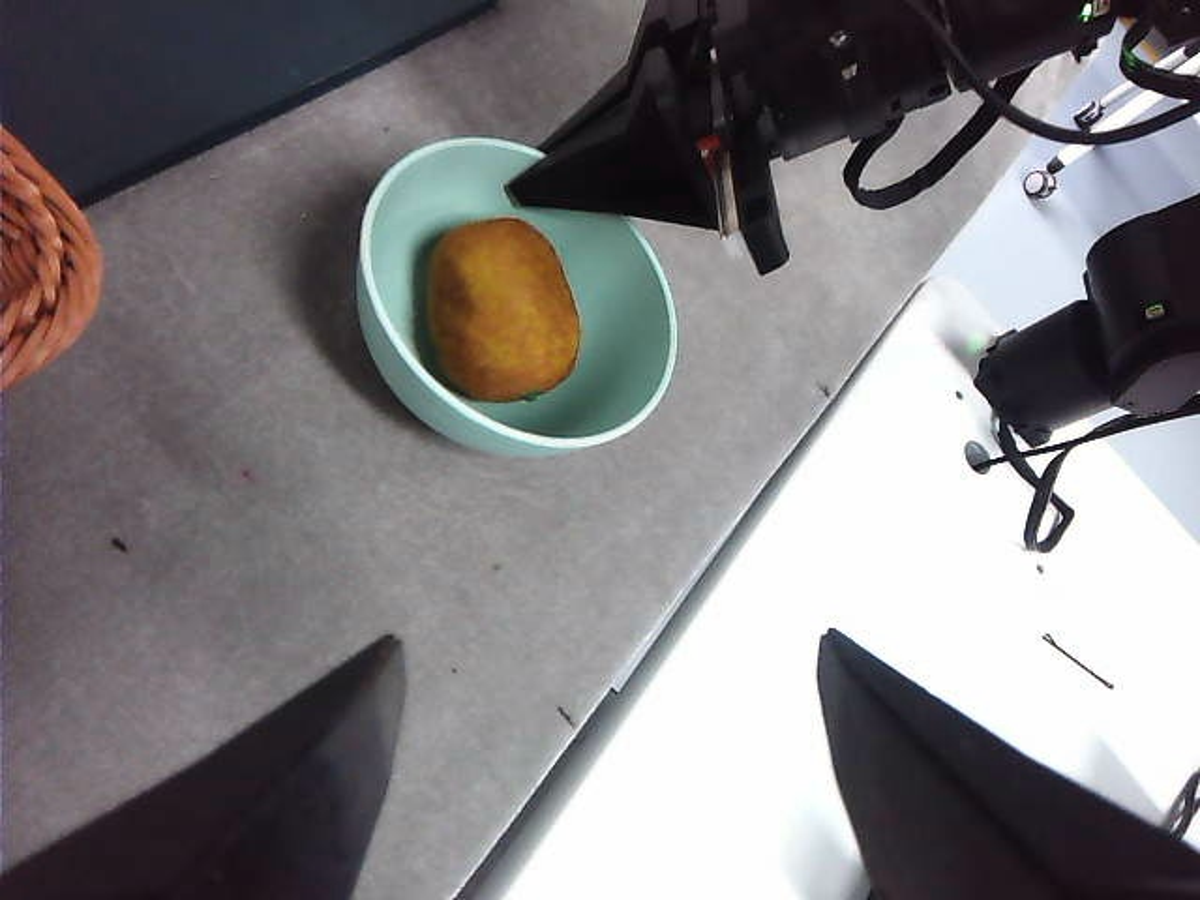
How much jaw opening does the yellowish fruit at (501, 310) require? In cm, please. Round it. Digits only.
5
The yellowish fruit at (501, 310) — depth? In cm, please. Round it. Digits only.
30
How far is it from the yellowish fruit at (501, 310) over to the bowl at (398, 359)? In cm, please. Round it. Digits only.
5
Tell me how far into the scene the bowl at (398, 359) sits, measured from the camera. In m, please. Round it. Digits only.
0.27
